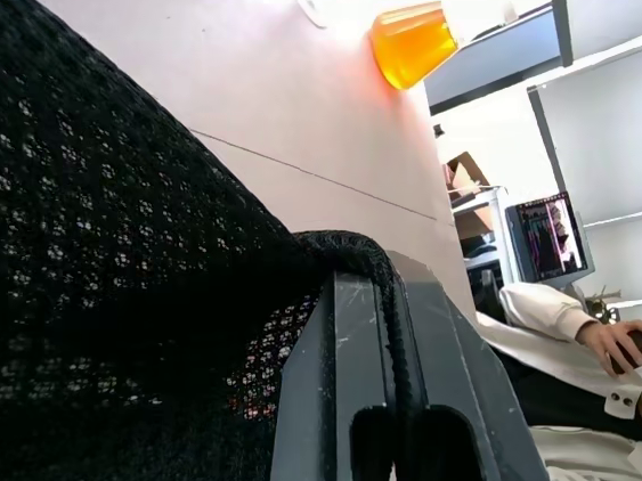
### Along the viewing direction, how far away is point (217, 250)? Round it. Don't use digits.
Ten centimetres.

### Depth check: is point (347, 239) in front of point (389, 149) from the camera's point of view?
Yep.

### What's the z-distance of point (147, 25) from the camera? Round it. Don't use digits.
Twenty-five centimetres.

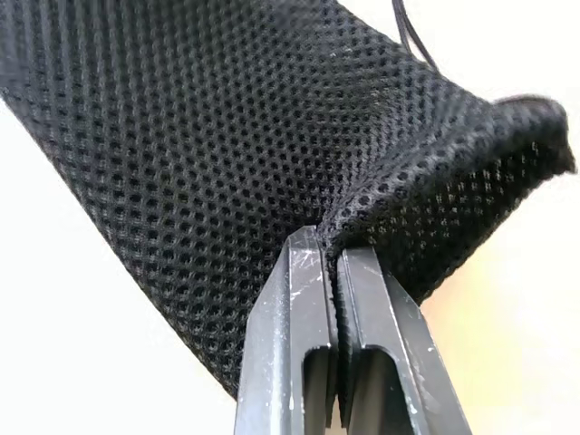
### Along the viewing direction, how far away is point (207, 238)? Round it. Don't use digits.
Nine centimetres.

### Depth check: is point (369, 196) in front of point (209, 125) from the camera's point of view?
Yep.

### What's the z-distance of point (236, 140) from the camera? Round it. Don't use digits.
Eleven centimetres.

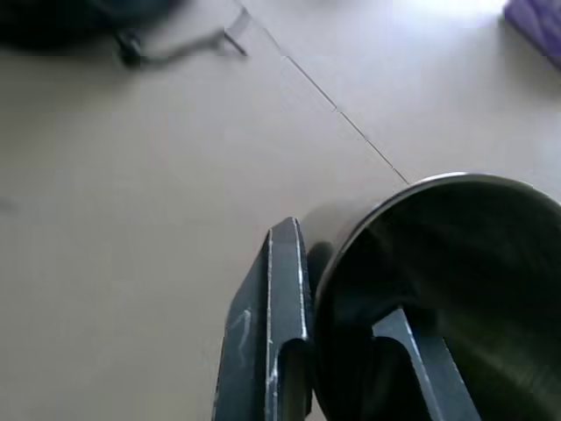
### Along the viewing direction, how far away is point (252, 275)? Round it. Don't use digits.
Seven centimetres.

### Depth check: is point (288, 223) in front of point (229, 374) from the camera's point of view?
Nope.

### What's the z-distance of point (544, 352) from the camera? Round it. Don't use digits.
Nine centimetres.

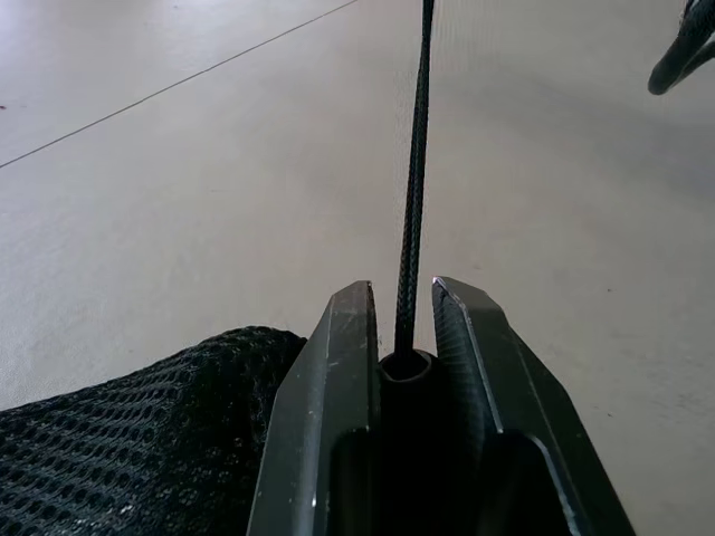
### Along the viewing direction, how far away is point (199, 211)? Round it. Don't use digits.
Nineteen centimetres.

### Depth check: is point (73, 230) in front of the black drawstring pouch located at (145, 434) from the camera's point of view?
Nope.

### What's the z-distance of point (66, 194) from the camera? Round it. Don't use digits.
Twenty-one centimetres.

